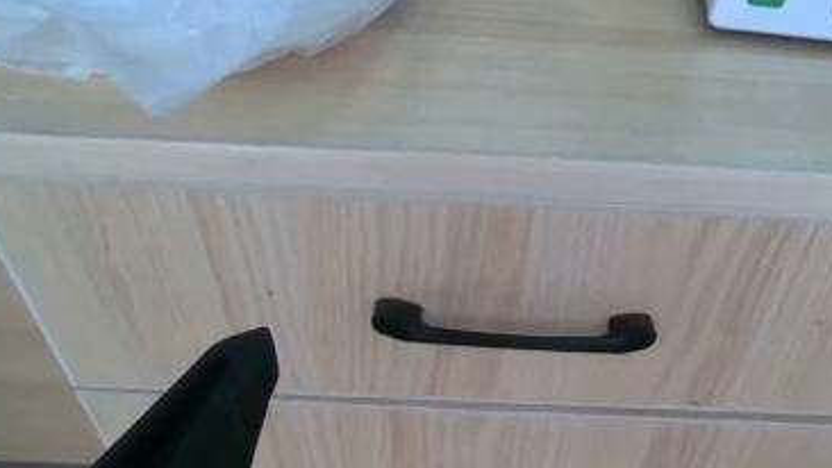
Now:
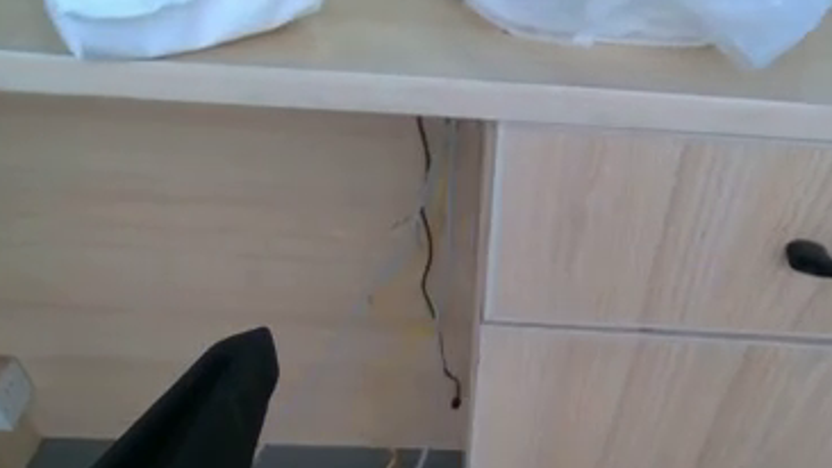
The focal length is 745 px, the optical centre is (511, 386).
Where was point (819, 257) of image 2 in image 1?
[407, 322]
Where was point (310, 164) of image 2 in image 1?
hidden
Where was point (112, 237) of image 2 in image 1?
out of view
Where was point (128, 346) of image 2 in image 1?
out of view
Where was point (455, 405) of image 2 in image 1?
hidden
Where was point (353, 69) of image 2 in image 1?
out of view
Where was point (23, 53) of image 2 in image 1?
out of view
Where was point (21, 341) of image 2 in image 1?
out of view
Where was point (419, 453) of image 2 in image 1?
out of view
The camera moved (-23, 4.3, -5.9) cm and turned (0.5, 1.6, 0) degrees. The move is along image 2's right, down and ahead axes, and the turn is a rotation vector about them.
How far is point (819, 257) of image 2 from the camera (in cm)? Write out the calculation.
In image 1: (407, 322)
Lens distortion: small
With the camera's turn undone = (407, 322) rotated by (-0.5, -1.6, 0) degrees = (386, 328)
Parallax in x = 386 − 819 = -433 px
Pixels from centre = 386 − 511 = -125 px
Depth = (focal length × move right − pixels from centre × move ahead) ÷ parallax = (745 × (-23) − (-125) × (-5.9)) ÷ (-433) = (-17135 − 737.5) ÷ (-433) = -17872.5 ÷ (-433) = 41.3 cm
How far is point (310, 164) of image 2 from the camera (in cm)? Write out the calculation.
In image 1: hidden, so can't triangulate
Depth by eye ≈ 86.0 cm
